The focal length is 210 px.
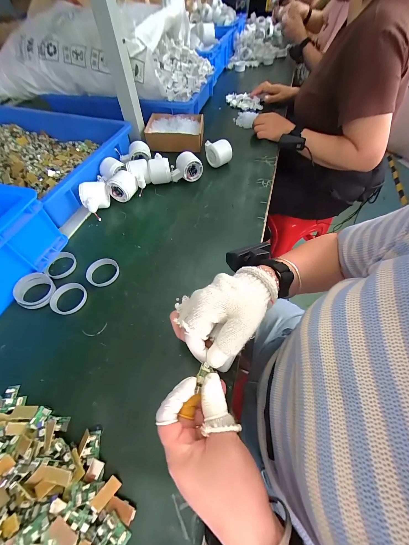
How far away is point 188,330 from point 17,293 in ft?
1.133

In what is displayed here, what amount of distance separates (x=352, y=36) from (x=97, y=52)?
27.90 inches

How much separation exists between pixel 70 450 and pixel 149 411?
0.322 feet

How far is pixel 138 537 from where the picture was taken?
0.749 feet

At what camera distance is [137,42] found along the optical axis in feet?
1.955

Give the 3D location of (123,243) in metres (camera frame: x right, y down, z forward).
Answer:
(-0.176, -0.063, 0.465)

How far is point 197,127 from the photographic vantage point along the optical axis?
703 mm

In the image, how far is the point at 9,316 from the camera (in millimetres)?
374

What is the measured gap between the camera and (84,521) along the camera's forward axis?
0.756ft

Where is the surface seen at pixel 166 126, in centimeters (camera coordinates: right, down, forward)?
(-12.4, -47.6, 69.2)

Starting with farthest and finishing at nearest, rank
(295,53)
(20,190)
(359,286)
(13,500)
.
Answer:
(295,53), (20,190), (13,500), (359,286)

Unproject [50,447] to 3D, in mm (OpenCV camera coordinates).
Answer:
(-190, 216, 263)

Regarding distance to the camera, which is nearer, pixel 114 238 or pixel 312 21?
pixel 114 238

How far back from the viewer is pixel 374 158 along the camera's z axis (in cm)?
57.8

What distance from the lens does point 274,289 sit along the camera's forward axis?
0.855 ft

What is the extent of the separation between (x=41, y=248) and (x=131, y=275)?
188 mm

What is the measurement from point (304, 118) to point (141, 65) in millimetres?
518

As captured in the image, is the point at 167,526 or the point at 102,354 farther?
the point at 102,354

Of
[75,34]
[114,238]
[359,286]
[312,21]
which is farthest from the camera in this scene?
[312,21]

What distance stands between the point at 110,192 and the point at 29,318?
0.330 meters

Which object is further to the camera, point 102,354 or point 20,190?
point 20,190

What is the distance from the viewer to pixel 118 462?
0.260 m

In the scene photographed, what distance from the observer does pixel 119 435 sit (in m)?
0.276
